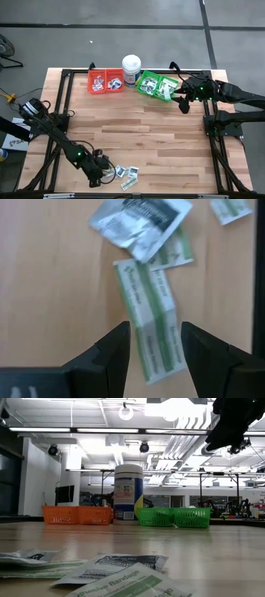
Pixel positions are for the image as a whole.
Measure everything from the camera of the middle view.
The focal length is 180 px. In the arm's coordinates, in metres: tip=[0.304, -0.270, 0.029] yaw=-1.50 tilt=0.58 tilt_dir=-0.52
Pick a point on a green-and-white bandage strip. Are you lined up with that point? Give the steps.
Green-and-white bandage strip: at (150, 318)
Spot straight below the gripper: (147, 330)
Offset right in the image: about 0.003 m
Offset up in the image: about 0.008 m
Image right, in the arm's axes = (cos(yaw), sin(yaw)) = (cos(-1.50), sin(-1.50)) = (0.071, -0.997)
Image up, in the arm's axes = (-sin(yaw), cos(yaw)) = (0.997, 0.071)
Move = offset right * image right + offset up * image up = 0.003 * (0.071, -0.997) + 0.008 * (0.997, 0.071) = (0.008, -0.002) m
Goal = tip + move = (0.304, -0.270) + (0.008, -0.002) = (0.312, -0.272) m
Distance to move = sqrt(0.008^2 + (-0.002)^2) = 0.008 m
Lined up (within 0.02 m)? 0.008 < 0.02, so yes
